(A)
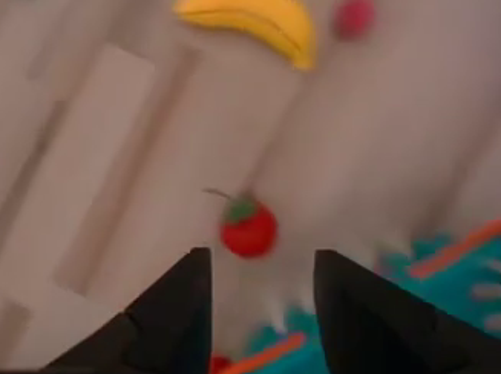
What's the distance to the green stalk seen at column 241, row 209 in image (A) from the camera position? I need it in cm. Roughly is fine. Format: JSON {"answer_cm": 34}
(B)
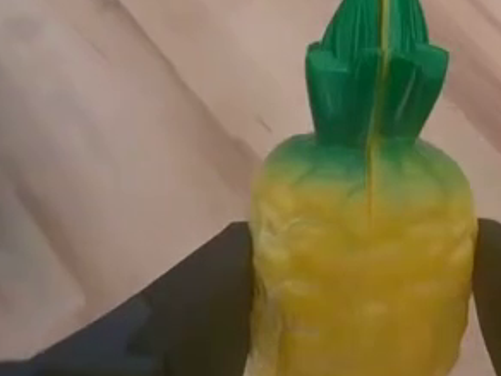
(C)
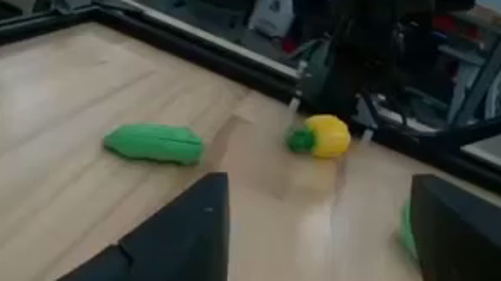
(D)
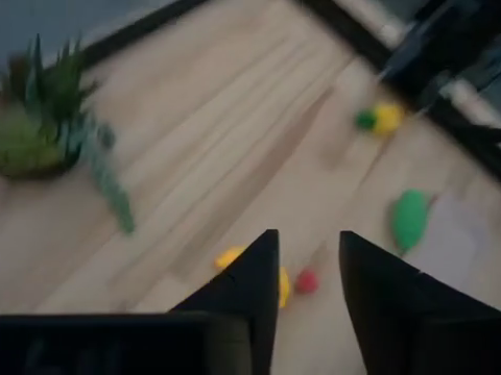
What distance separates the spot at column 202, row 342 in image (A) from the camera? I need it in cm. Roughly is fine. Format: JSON {"answer_cm": 9}
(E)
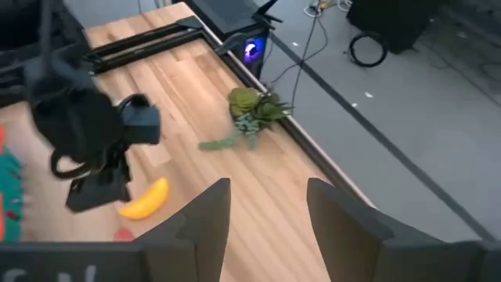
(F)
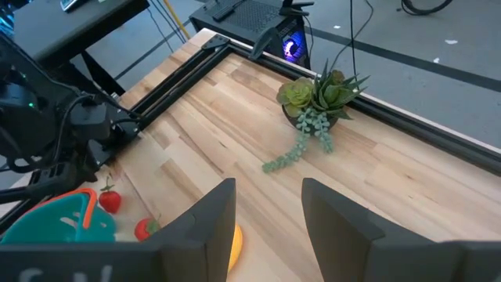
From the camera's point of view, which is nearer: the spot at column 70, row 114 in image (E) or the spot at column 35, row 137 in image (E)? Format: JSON {"answer": "spot at column 70, row 114 in image (E)"}
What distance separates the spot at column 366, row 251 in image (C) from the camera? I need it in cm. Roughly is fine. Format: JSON {"answer_cm": 49}
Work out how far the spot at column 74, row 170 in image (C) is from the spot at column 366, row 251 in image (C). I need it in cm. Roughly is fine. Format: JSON {"answer_cm": 26}
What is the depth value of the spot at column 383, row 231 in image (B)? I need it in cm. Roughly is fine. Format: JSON {"answer_cm": 9}
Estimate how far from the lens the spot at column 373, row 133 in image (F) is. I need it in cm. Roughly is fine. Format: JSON {"answer_cm": 42}
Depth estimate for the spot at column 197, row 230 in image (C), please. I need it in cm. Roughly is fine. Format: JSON {"answer_cm": 8}
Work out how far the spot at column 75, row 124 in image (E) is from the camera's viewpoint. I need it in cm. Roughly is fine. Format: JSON {"answer_cm": 21}
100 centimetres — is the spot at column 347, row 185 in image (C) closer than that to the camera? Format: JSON {"answer": true}
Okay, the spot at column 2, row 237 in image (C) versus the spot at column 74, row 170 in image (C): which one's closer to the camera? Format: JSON {"answer": "spot at column 2, row 237 in image (C)"}
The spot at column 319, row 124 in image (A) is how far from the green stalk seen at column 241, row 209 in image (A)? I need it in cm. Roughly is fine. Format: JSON {"answer_cm": 8}
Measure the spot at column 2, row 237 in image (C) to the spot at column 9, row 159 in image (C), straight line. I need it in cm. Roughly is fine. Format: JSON {"answer_cm": 9}
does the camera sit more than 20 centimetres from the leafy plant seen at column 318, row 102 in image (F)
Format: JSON {"answer": true}
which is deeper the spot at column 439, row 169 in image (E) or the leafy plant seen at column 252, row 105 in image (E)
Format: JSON {"answer": "spot at column 439, row 169 in image (E)"}
